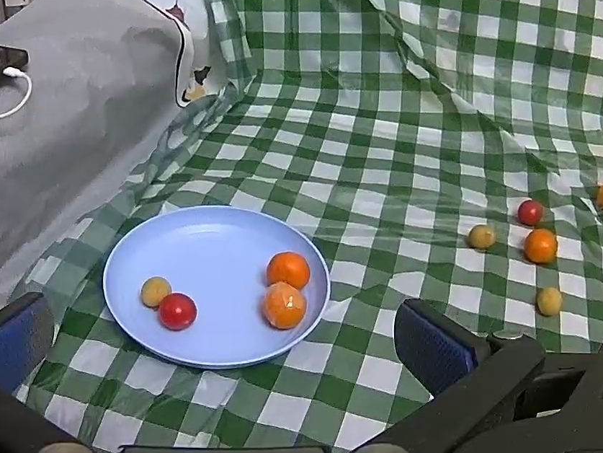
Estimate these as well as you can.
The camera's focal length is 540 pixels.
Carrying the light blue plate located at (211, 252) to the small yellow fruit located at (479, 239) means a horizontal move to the right in the frame.
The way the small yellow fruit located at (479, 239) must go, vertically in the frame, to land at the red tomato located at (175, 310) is down.
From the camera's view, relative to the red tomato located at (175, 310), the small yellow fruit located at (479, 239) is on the right.
